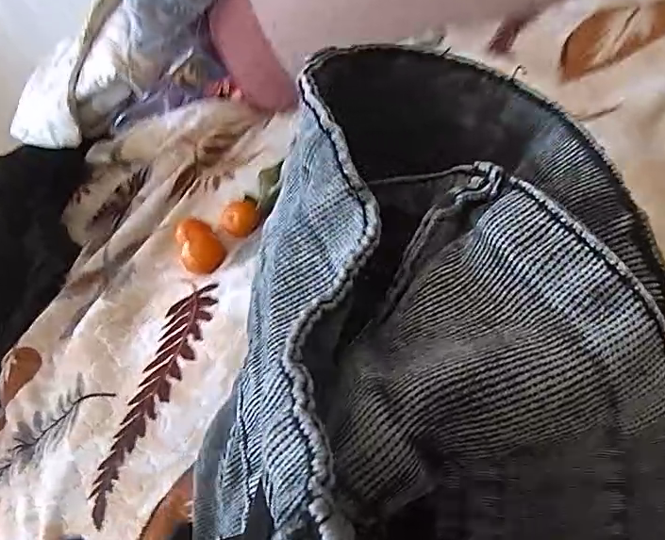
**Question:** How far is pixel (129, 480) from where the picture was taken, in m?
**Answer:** 0.368 m.

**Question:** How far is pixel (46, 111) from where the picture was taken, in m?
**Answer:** 0.793 m.

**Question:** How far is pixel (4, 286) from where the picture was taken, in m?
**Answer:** 0.635 m.

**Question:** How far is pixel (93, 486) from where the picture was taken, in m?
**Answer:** 0.382 m.

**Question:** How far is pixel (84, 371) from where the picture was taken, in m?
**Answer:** 0.476 m.

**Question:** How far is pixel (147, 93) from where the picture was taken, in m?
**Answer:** 0.773 m.

